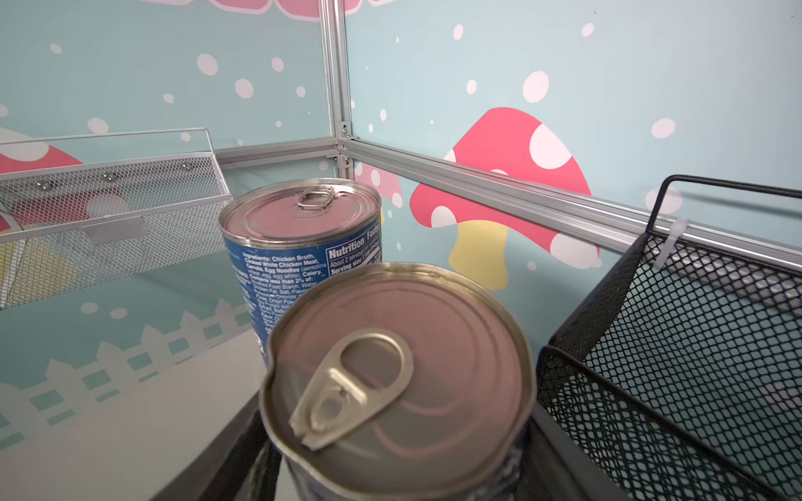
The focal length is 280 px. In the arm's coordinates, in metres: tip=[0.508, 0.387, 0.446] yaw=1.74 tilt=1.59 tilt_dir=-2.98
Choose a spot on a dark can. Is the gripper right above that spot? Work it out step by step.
Dark can: pixel (397, 401)
Where the gripper would land: (391, 399)
Error right in the picture ≈ 0.001 m
Error up in the picture ≈ -0.019 m
Picture right, in the arm's axes = (cos(yaw), sin(yaw)) = (cos(1.74), sin(1.74)) = (-0.168, 0.986)
Picture up, in the arm's axes = (-sin(yaw), cos(yaw)) = (-0.986, -0.168)
Move = error right × picture right + error up × picture up = 0.001 × (-0.168, 0.986) + (-0.019) × (-0.986, -0.168) = (0.019, 0.004) m
Goal = tip + move = (0.508, 0.387) + (0.019, 0.004) = (0.527, 0.391) m
Length of the move = √(0.019² + 0.004²) = 0.019 m
Lined up (within 0.02 m)? 0.019 < 0.02, so yes
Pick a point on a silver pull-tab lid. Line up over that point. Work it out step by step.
Silver pull-tab lid: pixel (338, 402)
Where the gripper would land: (391, 399)
Error right in the picture ≈ -0.012 m
Error up in the picture ≈ -0.019 m
Picture right, in the arm's axes = (cos(yaw), sin(yaw)) = (cos(1.74), sin(1.74)) = (-0.168, 0.986)
Picture up, in the arm's axes = (-sin(yaw), cos(yaw)) = (-0.986, -0.168)
Move = error right × picture right + error up × picture up = -0.012 × (-0.168, 0.986) + (-0.019) × (-0.986, -0.168) = (0.021, -0.009) m
Goal = tip + move = (0.508, 0.387) + (0.021, -0.009) = (0.529, 0.378) m
Length of the move = √(0.021² + (-0.009)²) = 0.023 m
Lined up before moving (within 0.02 m)? 0.023 ≥ 0.02, so no
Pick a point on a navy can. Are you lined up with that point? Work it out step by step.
Navy can: pixel (302, 230)
Where the gripper would land: (391, 399)
Error right in the picture ≈ -0.041 m
Error up in the picture ≈ 0.057 m
Picture right, in the arm's axes = (cos(yaw), sin(yaw)) = (cos(1.74), sin(1.74)) = (-0.168, 0.986)
Picture up, in the arm's axes = (-sin(yaw), cos(yaw)) = (-0.986, -0.168)
Move = error right × picture right + error up × picture up = -0.041 × (-0.168, 0.986) + 0.057 × (-0.986, -0.168) = (-0.049, -0.050) m
Goal = tip + move = (0.508, 0.387) + (-0.049, -0.050) = (0.459, 0.337) m
Length of the move = √((-0.049)² + (-0.050)²) = 0.070 m
Lined up (within 0.02 m)? 0.070 ≥ 0.02, so no
